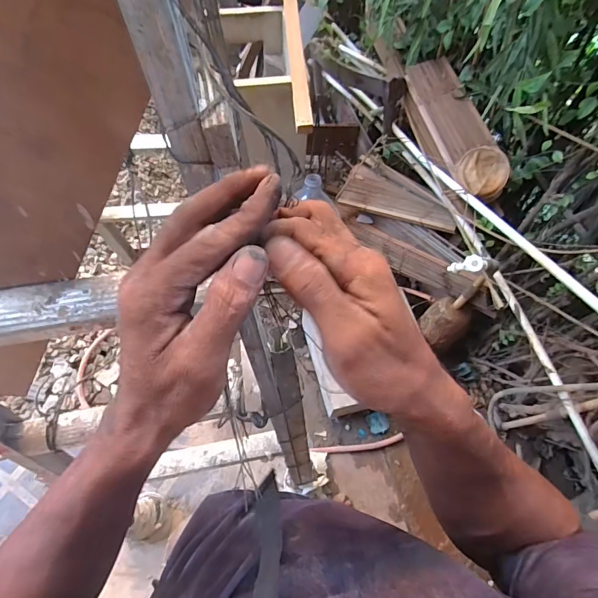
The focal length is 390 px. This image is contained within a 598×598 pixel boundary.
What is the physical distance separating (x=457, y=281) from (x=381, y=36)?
881 mm

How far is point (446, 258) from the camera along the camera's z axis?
1.400 m

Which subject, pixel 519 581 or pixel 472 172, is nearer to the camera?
pixel 519 581

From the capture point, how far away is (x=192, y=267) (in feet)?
0.630

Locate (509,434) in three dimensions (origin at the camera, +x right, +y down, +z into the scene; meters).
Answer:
(0.832, 0.535, 1.551)

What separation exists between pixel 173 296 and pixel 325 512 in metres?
0.308

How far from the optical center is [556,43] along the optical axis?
97.2 centimetres

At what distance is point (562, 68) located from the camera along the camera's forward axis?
3.123 ft

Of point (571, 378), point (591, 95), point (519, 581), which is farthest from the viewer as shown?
point (571, 378)

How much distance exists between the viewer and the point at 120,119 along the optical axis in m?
0.292

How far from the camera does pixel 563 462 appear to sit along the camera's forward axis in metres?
1.481

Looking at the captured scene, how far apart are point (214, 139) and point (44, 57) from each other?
0.121m

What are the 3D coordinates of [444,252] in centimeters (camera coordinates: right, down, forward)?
(52.1, -16.5, 140.2)

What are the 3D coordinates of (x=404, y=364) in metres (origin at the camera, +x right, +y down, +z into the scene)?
(0.056, 0.035, 0.209)

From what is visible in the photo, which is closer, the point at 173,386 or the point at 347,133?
the point at 173,386

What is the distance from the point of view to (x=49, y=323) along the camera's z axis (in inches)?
15.50

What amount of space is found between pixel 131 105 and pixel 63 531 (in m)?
0.289

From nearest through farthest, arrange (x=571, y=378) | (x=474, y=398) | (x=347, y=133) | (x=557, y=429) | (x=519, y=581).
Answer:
1. (x=519, y=581)
2. (x=571, y=378)
3. (x=557, y=429)
4. (x=474, y=398)
5. (x=347, y=133)

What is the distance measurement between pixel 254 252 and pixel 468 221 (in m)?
1.147

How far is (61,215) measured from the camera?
35.3 centimetres

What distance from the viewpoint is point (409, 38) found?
1.339 m

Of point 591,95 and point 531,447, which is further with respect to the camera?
point 531,447

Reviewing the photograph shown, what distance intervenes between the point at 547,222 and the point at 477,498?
1.140 m
